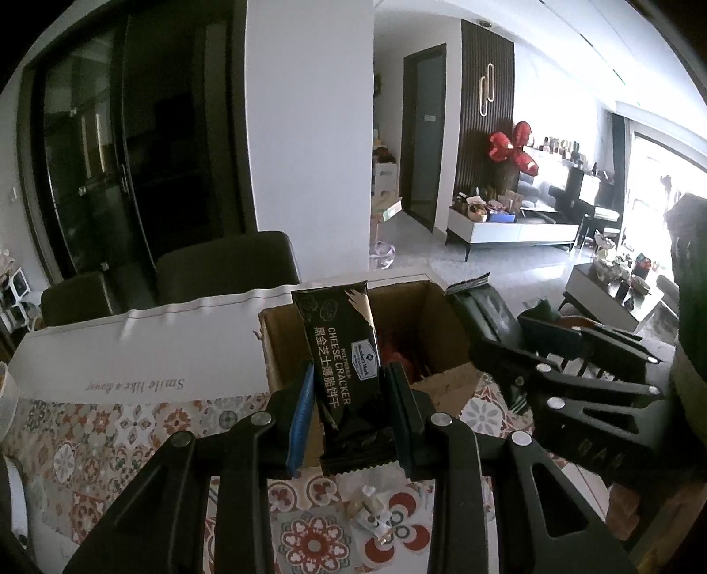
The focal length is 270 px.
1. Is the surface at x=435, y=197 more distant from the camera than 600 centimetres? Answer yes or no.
No.
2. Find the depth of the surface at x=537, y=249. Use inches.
Roughly 103.0 inches.
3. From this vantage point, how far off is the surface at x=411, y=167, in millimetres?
Roughly 3126 millimetres.
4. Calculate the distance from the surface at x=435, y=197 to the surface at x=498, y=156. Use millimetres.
Roughly 869 millimetres.
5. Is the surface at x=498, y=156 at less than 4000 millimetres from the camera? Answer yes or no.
Yes.
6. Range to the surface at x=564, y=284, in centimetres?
Roughly 206.9 centimetres.
